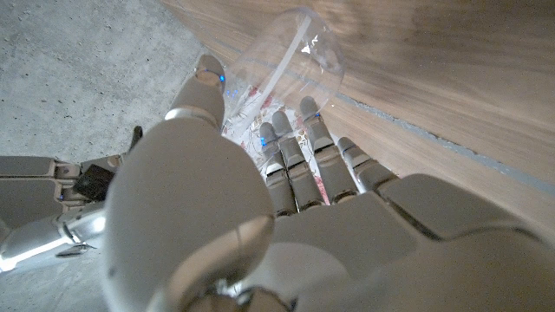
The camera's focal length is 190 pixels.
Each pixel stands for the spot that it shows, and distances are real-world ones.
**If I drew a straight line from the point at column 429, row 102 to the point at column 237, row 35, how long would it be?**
12.1 inches

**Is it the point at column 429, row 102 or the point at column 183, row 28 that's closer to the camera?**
the point at column 429, row 102

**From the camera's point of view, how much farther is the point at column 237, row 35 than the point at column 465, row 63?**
9.2 inches

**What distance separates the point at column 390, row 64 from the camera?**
5.7 inches

